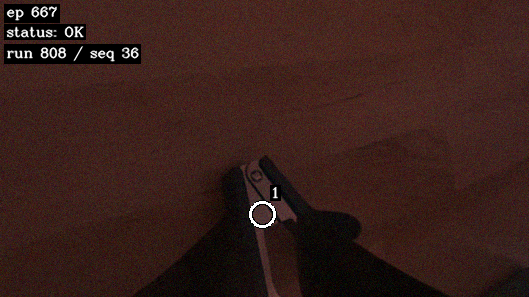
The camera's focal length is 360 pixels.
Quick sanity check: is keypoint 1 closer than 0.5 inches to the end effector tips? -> No.
